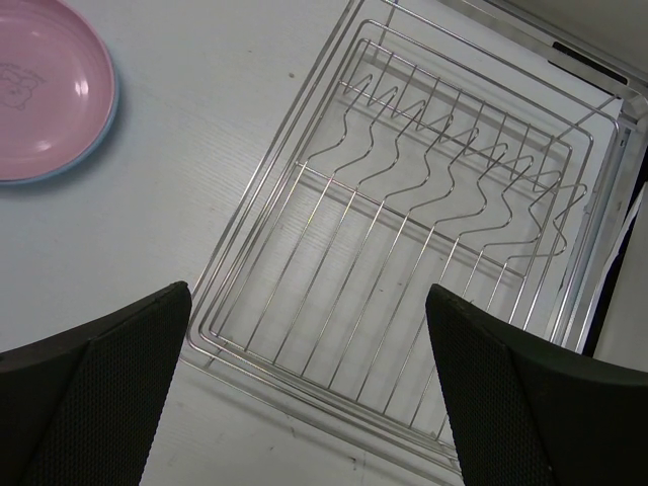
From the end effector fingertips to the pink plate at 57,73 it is 0.448 m.
